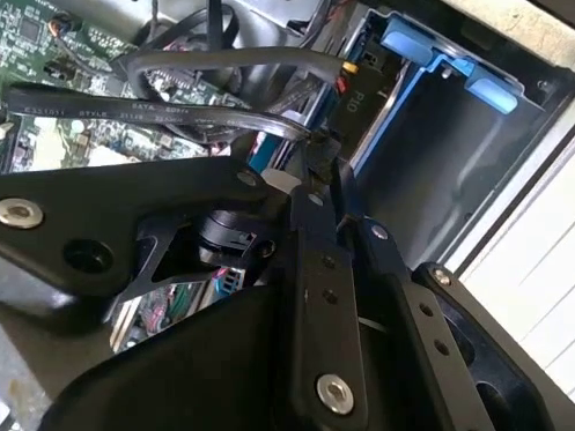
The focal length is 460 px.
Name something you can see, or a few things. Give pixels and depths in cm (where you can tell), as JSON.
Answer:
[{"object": "disk", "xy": [391, 90], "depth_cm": 15.4}, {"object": "thin black wire", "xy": [167, 113]}]

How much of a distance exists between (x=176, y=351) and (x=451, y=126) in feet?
0.62

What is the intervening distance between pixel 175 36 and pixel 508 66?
19.5cm

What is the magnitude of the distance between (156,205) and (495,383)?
3.06 inches

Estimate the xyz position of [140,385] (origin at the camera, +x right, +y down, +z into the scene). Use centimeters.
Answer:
(-1.9, 2.2, 6.2)

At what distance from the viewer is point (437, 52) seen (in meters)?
0.14

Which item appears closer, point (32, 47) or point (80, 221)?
point (80, 221)

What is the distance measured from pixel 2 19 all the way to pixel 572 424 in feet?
1.12

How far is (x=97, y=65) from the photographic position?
288 mm

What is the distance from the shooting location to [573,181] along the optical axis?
0.32 meters

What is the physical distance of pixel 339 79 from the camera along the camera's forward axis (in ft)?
0.48

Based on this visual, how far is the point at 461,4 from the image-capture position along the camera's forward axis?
0.402 feet

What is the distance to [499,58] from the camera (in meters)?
0.14

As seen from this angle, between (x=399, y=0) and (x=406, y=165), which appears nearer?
(x=399, y=0)

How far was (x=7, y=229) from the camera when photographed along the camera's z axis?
0.07m

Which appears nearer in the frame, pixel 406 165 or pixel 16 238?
pixel 16 238

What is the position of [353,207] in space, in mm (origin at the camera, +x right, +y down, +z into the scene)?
(19, -2, 131)

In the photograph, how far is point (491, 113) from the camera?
0.615 ft
